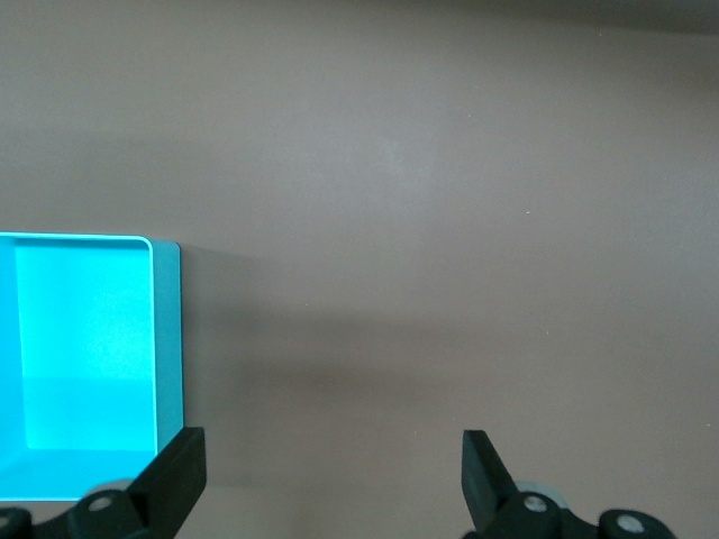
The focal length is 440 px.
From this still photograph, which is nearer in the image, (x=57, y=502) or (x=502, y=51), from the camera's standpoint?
(x=502, y=51)

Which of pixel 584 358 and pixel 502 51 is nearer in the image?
pixel 502 51

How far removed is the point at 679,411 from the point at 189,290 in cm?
72.6

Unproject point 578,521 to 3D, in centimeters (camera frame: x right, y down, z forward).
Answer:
(5.3, 6.1, 10.6)

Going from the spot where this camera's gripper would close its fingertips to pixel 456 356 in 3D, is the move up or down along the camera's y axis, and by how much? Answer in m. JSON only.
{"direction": "down", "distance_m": 0.054}

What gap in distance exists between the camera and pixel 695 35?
57.8 centimetres

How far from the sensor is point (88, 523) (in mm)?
96

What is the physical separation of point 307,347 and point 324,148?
0.27 m

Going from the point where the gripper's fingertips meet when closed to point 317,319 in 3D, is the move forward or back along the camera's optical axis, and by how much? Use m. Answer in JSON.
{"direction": "forward", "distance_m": 0.444}

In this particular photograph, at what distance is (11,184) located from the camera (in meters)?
0.58

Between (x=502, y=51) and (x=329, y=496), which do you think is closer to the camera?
(x=502, y=51)

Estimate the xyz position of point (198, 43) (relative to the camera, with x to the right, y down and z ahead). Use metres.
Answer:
(-0.217, -0.305, 0.569)

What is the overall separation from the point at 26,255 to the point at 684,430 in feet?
3.17

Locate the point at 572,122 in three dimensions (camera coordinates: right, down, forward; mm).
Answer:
(284, -206, 587)

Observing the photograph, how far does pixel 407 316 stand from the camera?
0.61 meters

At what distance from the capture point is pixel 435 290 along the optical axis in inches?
23.91

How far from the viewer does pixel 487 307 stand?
61.1 cm

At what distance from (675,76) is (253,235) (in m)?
0.61

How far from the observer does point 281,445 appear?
626 mm

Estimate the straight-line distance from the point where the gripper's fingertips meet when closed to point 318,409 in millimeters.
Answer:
479

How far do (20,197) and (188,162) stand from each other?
23.3 cm

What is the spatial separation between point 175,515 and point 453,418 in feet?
1.80

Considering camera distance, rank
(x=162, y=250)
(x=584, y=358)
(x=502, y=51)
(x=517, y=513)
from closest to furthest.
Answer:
(x=517, y=513)
(x=162, y=250)
(x=502, y=51)
(x=584, y=358)

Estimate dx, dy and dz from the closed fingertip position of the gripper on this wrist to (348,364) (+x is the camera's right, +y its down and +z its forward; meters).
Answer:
(-0.010, 0.065, 0.451)

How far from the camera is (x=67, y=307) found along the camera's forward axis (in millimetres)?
598

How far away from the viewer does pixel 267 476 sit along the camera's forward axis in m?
0.63

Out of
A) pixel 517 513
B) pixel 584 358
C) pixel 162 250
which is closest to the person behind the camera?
pixel 517 513
